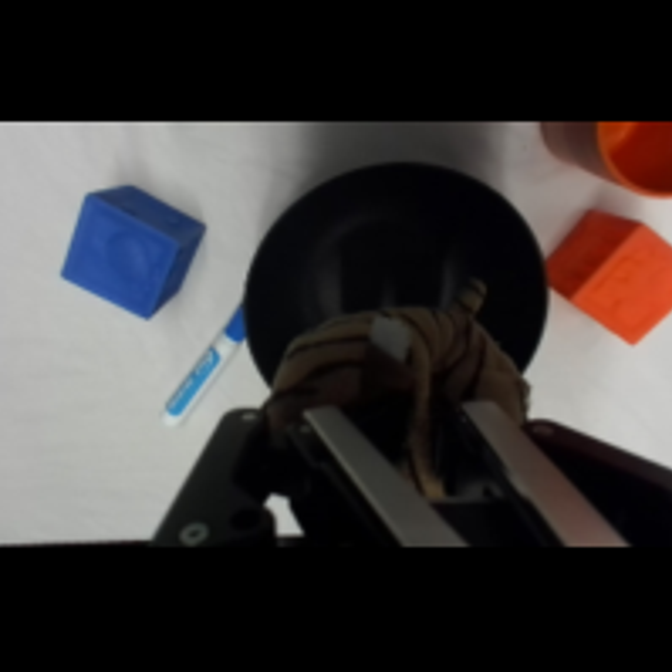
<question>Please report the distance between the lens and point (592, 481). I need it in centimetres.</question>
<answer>~9.9 cm</answer>
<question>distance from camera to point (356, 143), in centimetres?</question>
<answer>~25.9 cm</answer>
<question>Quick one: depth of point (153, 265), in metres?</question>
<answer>~0.241 m</answer>
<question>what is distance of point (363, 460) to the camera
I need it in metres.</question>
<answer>~0.089 m</answer>
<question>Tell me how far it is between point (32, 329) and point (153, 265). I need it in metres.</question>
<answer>~0.146 m</answer>
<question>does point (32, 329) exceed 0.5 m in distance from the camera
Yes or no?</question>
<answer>no</answer>
